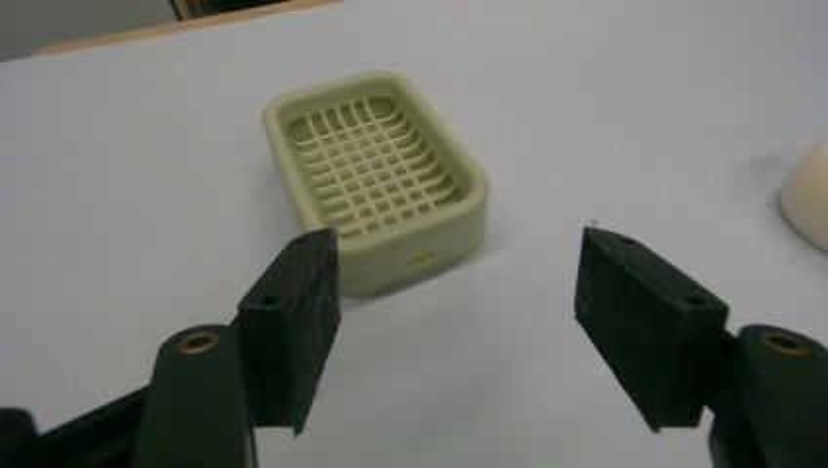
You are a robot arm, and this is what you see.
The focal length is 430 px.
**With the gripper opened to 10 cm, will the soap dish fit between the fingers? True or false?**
true

